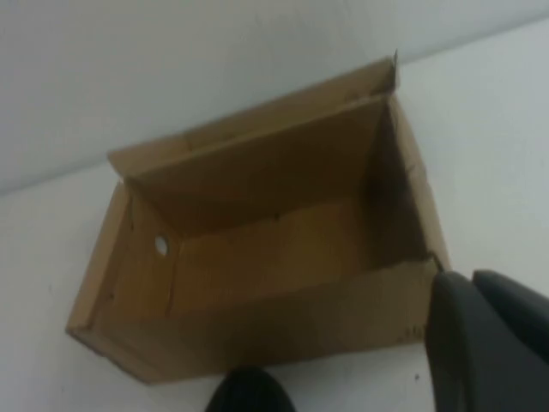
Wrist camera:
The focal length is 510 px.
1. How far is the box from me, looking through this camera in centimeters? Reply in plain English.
The distance from the camera to the box is 61 centimetres.
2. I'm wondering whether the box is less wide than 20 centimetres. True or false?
false
